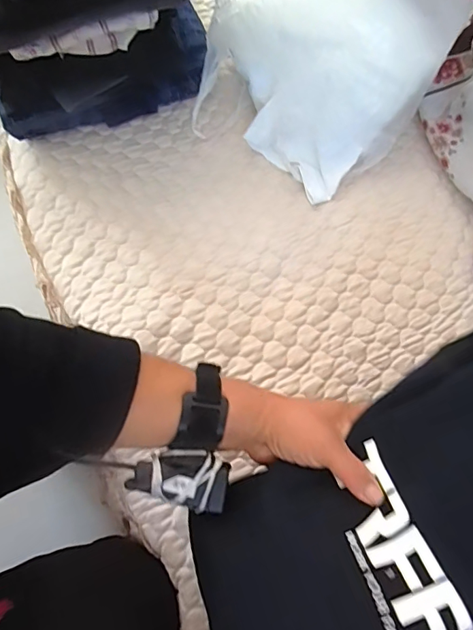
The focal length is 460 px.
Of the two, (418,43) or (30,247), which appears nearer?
(418,43)

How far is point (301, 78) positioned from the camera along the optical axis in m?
0.522

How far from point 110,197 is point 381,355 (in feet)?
1.247

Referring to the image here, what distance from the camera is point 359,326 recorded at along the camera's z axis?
532 mm

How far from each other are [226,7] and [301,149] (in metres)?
0.184

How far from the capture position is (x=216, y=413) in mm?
355

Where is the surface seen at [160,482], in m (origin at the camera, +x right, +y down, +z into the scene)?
(-0.054, 0.119, 0.352)

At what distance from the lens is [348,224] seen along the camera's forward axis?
0.568 m

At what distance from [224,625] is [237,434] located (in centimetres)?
11.6

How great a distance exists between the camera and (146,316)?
52.3cm

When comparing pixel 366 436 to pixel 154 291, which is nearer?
pixel 366 436

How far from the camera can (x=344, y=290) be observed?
544mm

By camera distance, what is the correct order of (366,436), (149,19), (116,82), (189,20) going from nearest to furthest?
1. (366,436)
2. (149,19)
3. (116,82)
4. (189,20)

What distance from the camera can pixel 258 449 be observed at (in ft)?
1.223

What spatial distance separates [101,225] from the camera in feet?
1.857

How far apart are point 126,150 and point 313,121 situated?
24.4cm

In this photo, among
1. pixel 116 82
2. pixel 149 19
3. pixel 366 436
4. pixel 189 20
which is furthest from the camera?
pixel 189 20

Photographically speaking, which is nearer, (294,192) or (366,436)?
(366,436)

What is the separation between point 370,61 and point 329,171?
0.442ft

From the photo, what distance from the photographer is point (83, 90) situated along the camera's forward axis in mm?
535

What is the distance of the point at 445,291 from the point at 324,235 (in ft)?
0.520

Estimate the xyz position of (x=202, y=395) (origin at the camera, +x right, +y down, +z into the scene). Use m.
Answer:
(-0.025, 0.059, 0.358)

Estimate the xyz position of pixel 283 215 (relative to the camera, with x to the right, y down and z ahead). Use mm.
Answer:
(60, -126, 572)
